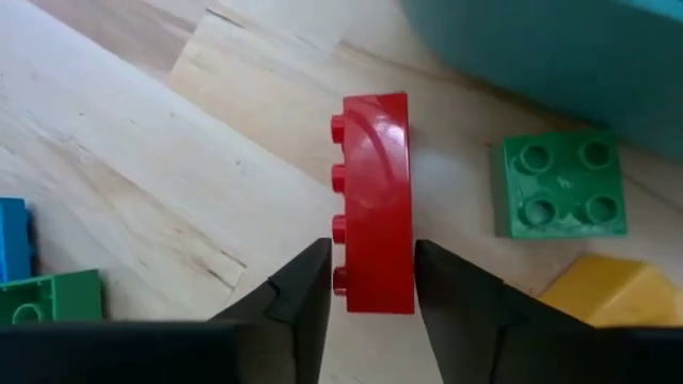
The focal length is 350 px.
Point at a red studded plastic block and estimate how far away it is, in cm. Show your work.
Position in the image: (374, 227)
Endpoints: (369, 94), (374, 312)
Span in pixels = √((374 - 369)² + (312 - 94)²) = 218 px
Physical span ≈ 6.3 cm
Distance = focal length × physical span / span in pixels = 350 × 6.3 / 218 = 10.1 cm
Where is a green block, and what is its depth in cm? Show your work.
Position in the image: (556, 170)
Endpoints: (554, 132), (560, 237)
Span in pixels = √((560 - 554)² + (237 - 132)²) = 105 px
Physical span ≈ 3.1 cm
Distance = focal length × physical span / span in pixels = 350 × 3.1 / 105 = 10.3 cm
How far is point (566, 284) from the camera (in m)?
0.109
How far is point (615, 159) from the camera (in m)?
0.099
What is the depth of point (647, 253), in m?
0.113
